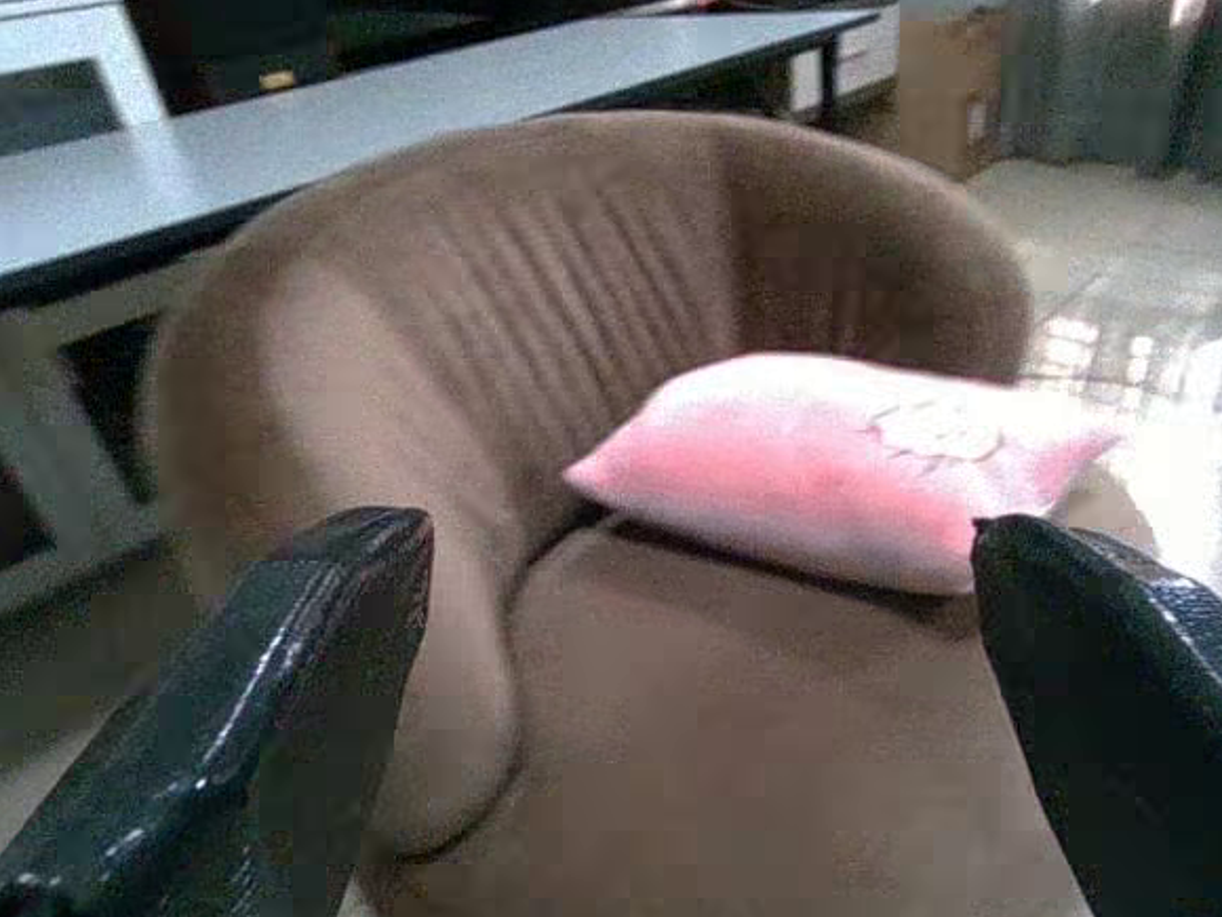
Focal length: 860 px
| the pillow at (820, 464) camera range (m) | 0.621 |
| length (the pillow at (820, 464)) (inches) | 14.0 |
